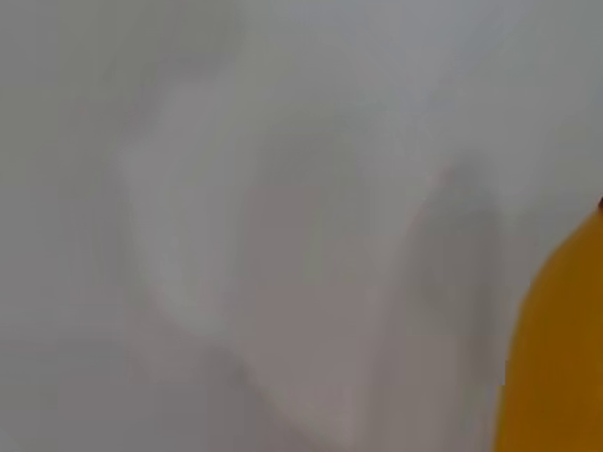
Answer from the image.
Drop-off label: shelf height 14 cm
[request] How much farther off is the spot at (566, 166) than the spot at (229, 76) (mm)? Tell me briefly.
[reply] Just about 52 mm.
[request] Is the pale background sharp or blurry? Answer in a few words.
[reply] Blurry, with soft shadows
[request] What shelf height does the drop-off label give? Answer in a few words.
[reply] 14 cm
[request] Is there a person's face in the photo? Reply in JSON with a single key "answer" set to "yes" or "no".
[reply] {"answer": "no"}
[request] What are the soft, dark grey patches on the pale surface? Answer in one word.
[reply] Shadows
[request] Checking: how far is the spot @ (94, 277) from my camera right now (mm)? Tell me briefly.
[reply] Roughly 216 mm.
